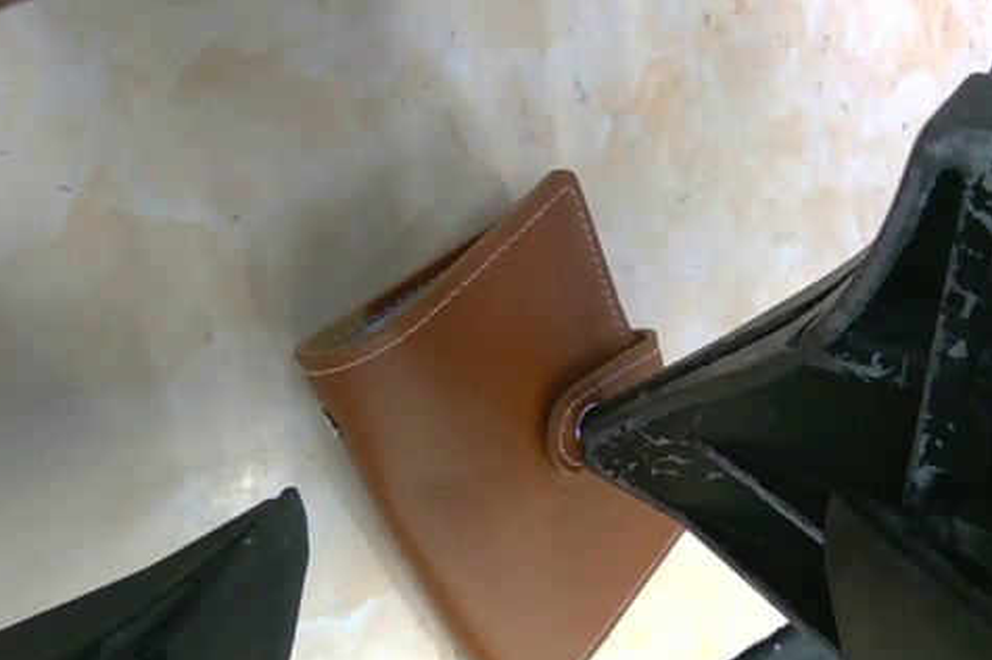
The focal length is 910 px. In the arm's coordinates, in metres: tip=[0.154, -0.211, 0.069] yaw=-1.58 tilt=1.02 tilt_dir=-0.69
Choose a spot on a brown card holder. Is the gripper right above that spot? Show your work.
Brown card holder: at (462, 372)
Where the gripper would land: (399, 471)
Error right in the image ≈ 0.014 m
Error up in the image ≈ 0.019 m
Image right, in the arm's axes = (cos(yaw), sin(yaw)) = (cos(-1.58), sin(-1.58)) = (-0.009, -1.000)
Image up, in the arm's axes = (-sin(yaw), cos(yaw)) = (1.000, -0.009)
Move = error right × image right + error up × image up = 0.014 × (-0.009, -1.000) + 0.019 × (1.000, -0.009) = (0.019, -0.014) m
New position = tip + move = (0.154, -0.211) + (0.019, -0.014) = (0.173, -0.225) m
Distance to move = √(0.019² + (-0.014)²) = 0.024 m
Lined up (within 0.02 m)? 0.024 ≥ 0.02, so no
